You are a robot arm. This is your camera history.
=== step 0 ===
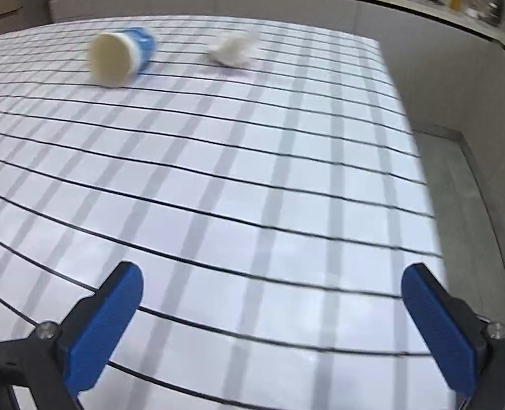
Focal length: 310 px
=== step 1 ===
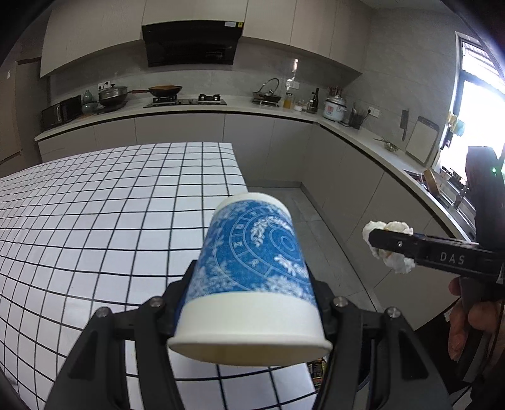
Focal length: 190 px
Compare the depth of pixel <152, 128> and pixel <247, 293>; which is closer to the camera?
Pixel <247, 293>
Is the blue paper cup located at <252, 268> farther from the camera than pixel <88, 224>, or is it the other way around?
Pixel <88, 224>
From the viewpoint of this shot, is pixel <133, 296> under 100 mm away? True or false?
False
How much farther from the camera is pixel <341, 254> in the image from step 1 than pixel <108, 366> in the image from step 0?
1272 mm
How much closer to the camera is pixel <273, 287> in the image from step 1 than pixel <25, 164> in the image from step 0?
174 mm
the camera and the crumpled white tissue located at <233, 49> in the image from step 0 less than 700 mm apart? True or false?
True
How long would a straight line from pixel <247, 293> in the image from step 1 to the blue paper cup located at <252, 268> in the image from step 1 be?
Approximately 11 mm
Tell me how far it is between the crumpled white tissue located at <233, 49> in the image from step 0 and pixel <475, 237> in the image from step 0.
Approximately 1476 mm
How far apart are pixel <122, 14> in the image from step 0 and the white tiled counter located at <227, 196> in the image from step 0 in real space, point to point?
Approximately 1930 mm
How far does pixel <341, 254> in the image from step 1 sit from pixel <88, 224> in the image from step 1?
Approximately 1589 mm
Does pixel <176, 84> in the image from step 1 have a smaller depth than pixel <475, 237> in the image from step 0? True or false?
False
